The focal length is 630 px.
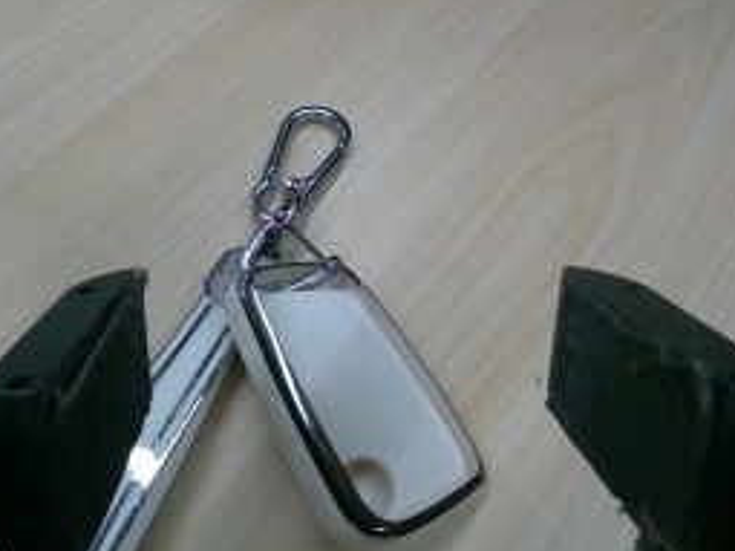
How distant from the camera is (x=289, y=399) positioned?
0.430 ft

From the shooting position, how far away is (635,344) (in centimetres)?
8.2

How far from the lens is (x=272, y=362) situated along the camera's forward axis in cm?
13.5

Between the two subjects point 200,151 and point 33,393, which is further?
point 200,151

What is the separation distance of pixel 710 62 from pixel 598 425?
18.6 cm

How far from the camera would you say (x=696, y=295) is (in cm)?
18.3

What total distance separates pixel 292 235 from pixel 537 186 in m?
0.08

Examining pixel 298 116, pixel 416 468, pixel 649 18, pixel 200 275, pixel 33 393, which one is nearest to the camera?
pixel 33 393

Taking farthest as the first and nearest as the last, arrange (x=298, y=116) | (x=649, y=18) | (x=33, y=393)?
(x=649, y=18) > (x=298, y=116) > (x=33, y=393)

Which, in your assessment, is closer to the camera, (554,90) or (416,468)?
(416,468)

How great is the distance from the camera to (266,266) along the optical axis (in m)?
0.15

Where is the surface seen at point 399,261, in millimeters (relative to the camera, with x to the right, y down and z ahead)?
(8, -4, 178)

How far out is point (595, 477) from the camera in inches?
6.19

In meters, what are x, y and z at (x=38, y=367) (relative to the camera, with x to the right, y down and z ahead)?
(-0.037, 0.011, 0.068)

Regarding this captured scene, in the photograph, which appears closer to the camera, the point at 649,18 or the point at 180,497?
the point at 180,497

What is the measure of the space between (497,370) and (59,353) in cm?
12.0

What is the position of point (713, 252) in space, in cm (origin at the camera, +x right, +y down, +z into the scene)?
(9.9, -0.7, 19.0)

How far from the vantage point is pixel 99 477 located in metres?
0.08

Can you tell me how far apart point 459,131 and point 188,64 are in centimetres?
9.2

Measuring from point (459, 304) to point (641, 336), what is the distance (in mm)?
94

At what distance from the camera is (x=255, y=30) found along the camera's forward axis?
0.21 m

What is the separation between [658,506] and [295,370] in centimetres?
7.8

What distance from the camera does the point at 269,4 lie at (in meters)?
0.22
